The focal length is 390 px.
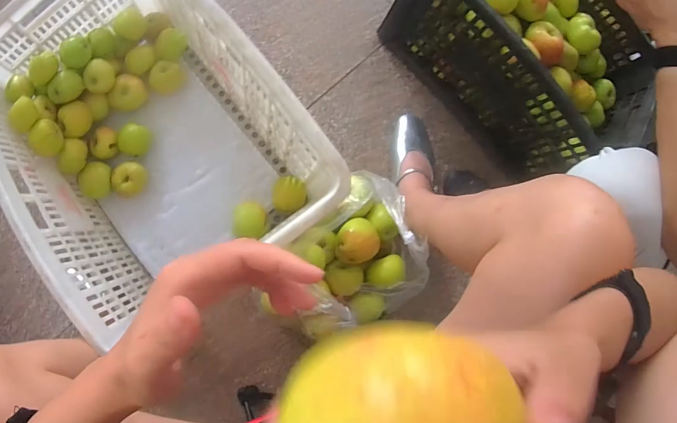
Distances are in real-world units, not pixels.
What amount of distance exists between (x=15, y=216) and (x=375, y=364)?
0.491 meters

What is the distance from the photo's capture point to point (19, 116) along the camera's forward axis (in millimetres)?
445

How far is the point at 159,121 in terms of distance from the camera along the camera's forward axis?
0.636 metres

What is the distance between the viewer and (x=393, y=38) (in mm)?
711

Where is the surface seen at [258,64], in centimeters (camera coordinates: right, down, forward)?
(-8.9, -16.6, 41.6)

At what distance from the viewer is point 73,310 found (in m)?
0.372

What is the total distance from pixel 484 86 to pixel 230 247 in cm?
60.4

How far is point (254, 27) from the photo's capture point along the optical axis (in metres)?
0.700

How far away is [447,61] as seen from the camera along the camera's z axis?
2.174 feet

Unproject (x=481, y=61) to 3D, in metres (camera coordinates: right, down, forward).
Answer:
(0.245, -0.242, 0.590)

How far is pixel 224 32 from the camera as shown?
0.425 m

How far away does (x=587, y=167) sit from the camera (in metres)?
0.392

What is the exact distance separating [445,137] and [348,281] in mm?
350

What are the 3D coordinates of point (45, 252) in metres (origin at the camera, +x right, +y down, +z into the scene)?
(-0.357, 0.060, 0.385)

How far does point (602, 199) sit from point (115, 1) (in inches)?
29.65

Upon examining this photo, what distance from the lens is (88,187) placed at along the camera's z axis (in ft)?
1.935

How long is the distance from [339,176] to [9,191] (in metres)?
0.420

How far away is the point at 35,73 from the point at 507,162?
89.8 centimetres
